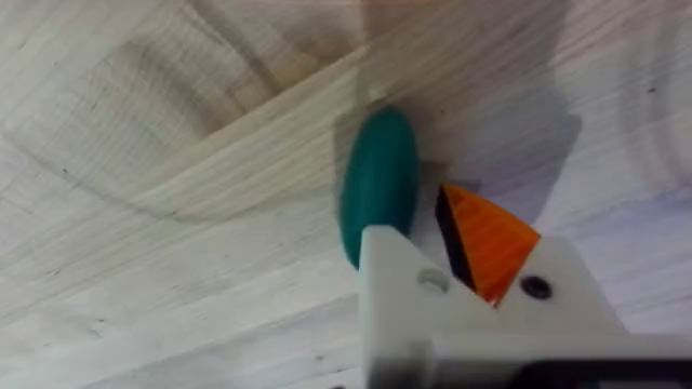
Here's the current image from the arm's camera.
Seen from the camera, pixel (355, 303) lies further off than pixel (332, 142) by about 62 mm.
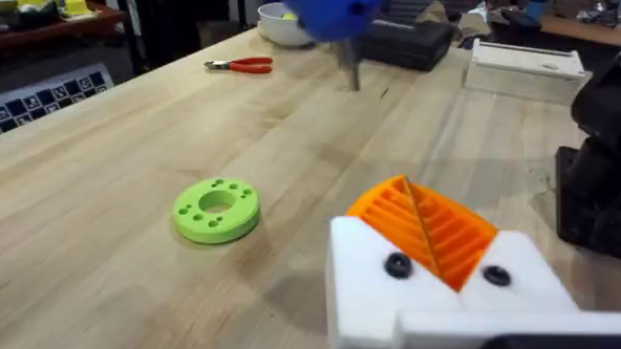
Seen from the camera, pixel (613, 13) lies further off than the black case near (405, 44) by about 818 mm.
